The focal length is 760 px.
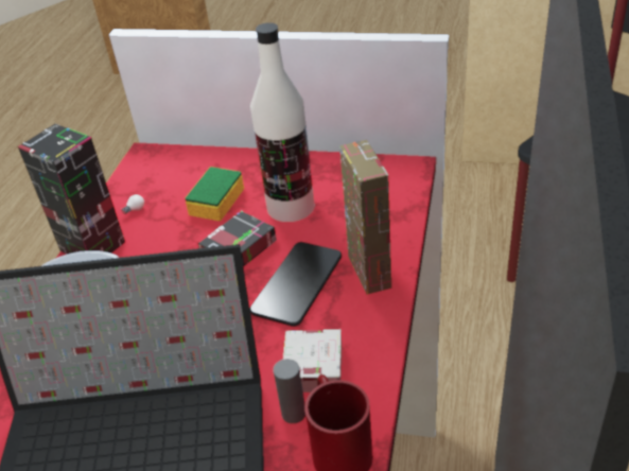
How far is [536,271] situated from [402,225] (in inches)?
9.72

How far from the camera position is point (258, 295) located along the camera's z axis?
3.493 feet

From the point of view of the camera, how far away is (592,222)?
51.1 cm

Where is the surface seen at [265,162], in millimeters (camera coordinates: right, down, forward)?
(-71, -106, 1124)

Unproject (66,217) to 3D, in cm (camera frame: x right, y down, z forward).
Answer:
(-35.3, -2.5, 109.4)

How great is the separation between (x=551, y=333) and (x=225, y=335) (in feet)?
1.229

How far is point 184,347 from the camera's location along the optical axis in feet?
2.965

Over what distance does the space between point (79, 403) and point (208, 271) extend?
0.796ft

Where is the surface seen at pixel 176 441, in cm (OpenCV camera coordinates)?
(-15.8, 23.6, 87.3)

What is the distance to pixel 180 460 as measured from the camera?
854 millimetres

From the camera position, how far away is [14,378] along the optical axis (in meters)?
0.911

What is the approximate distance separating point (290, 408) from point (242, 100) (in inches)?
25.35

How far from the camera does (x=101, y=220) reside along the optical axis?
3.680ft

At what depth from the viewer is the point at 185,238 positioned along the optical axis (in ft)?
3.856

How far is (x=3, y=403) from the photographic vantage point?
3.137ft

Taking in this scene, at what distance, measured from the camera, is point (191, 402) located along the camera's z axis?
915 mm
